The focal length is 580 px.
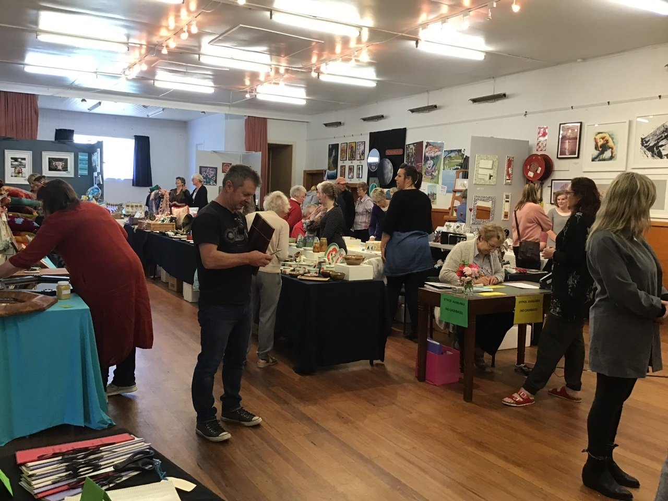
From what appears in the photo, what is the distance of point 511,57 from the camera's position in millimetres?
7922

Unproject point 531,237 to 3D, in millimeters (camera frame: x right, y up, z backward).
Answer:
(2282, 154, -6680)

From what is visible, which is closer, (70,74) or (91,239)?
(91,239)

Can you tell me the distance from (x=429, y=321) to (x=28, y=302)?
3719 mm

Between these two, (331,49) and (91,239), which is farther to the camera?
(331,49)

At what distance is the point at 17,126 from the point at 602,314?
12461 millimetres

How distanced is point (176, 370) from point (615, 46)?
21.2 feet

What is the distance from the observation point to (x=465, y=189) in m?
9.32

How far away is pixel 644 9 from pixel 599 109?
82.4 inches

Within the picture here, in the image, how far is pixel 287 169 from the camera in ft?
48.7

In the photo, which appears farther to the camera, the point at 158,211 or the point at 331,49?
the point at 158,211

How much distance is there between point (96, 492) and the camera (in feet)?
4.42

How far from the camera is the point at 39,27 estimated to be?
23.9ft

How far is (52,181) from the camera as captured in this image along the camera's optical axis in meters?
3.30

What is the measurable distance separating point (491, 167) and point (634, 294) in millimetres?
5986

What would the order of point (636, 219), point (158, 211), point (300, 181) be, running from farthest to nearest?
point (300, 181) → point (158, 211) → point (636, 219)

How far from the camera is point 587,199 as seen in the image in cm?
361

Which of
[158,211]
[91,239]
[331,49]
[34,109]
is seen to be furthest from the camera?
[34,109]

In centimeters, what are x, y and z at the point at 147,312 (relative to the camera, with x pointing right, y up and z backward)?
(-120, -40, -371)

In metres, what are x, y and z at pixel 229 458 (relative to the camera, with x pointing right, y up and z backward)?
(-0.55, -1.11, -3.07)

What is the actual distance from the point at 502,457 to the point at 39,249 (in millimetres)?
2803

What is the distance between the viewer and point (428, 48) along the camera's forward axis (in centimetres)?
734

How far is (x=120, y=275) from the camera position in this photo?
11.3 feet
